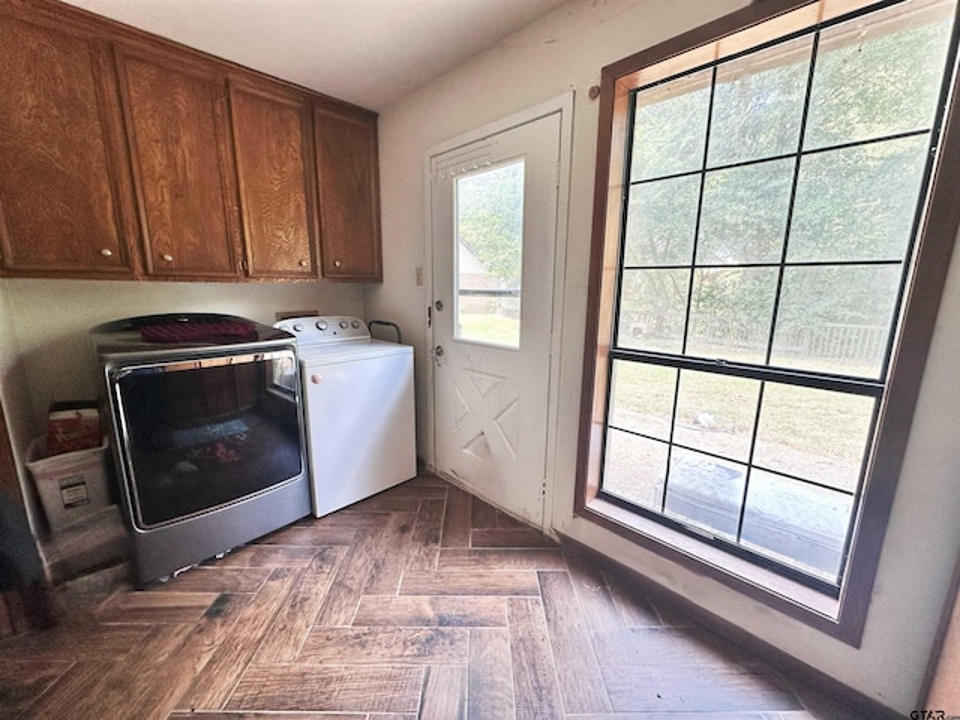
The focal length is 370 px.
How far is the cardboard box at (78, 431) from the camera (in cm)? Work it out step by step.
Endpoints: (46, 433), (103, 433)
True span ≈ 26.1 cm
Span in the image = 103 - 46 = 57 px
Depth = focal length * true span / span in the image = 370 * 26.1 / 57 = 169.4 cm
